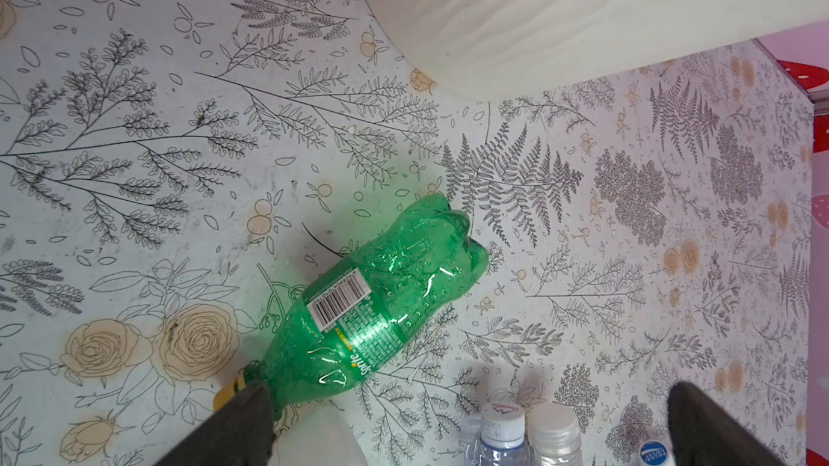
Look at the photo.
(1) What's the fingertip-to-target distance if the target is the green bottle at <367, 303>?
Options: 3.0 inches | 5.3 inches
Solution: 5.3 inches
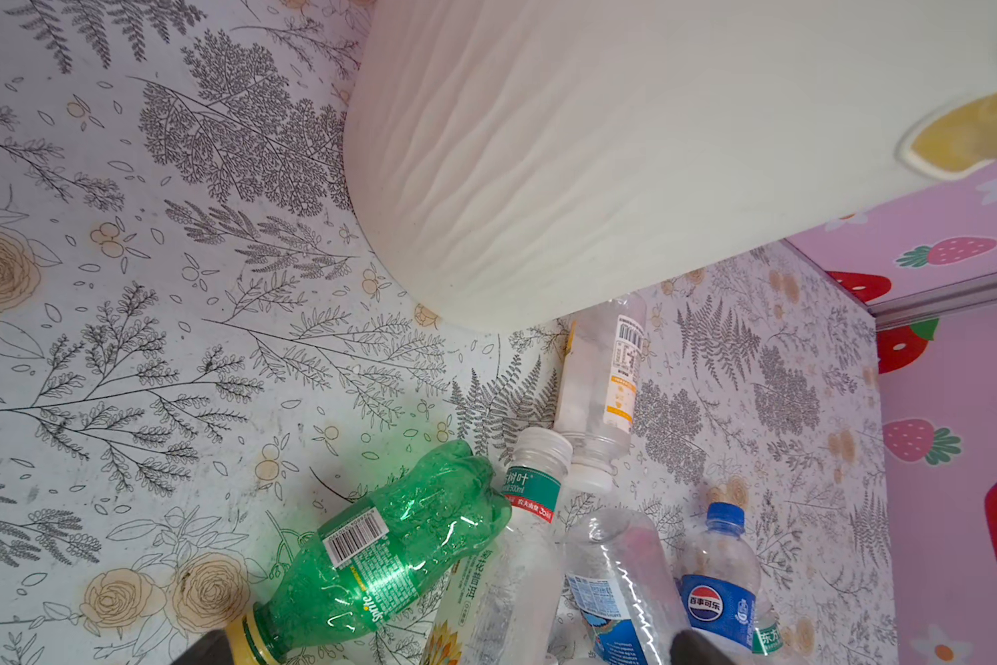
(2) What's the fingertip-to-target distance if the target is the white-labelled bottle at <605, 337>?
Options: 8.0 inches | 11.7 inches | 17.0 inches
Solution: 11.7 inches
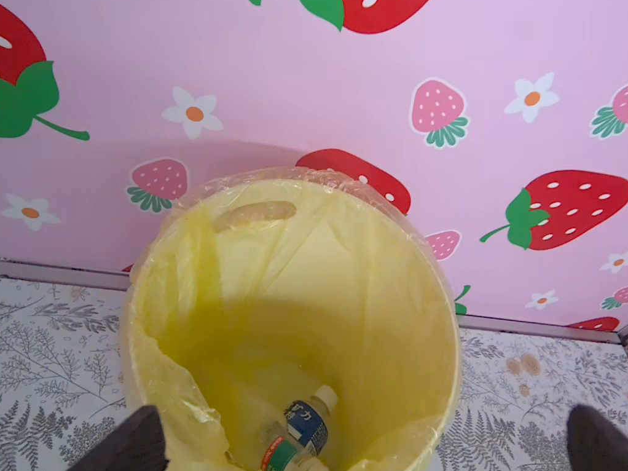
(3) What's the fingertip-to-target distance if the target is the yellowish bag at <289, 292>?
Options: 29.5 inches | 84.4 inches | 49.9 inches | 17.4 inches
Solution: 17.4 inches
